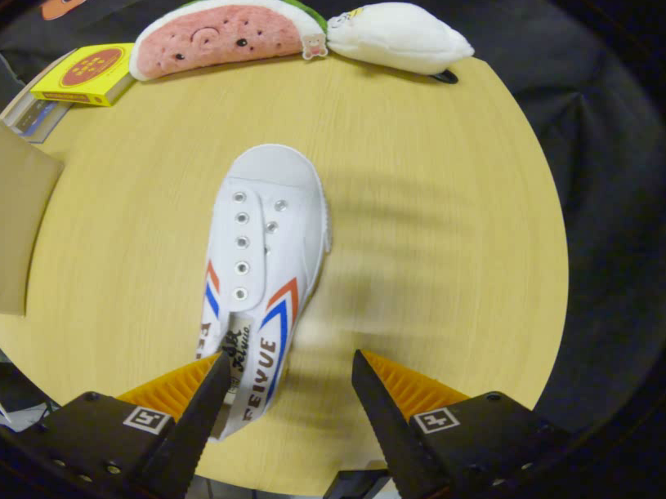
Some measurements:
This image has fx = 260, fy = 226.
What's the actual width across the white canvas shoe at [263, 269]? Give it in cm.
The real width of the white canvas shoe at [263, 269] is roughly 6.7 cm.
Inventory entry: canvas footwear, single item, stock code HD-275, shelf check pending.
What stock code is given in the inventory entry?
The stock code is HD-275.
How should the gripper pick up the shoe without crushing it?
Close the fingers gently across its sides and stop once the soft fabric is held firmly.
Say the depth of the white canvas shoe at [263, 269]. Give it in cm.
Along the camera's viewing axis, the white canvas shoe at [263, 269] is 16.1 cm out.
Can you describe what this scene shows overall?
A white shoe with red and blue stripes lies on a round, light wood-coloured surface, with two gripper fingers with orange ridged pads in front. A watermelon-slice plush and a white plush sit along the far edge, and a yellow box and part of a brown box are on the left. The area around the surface is mostly dark.
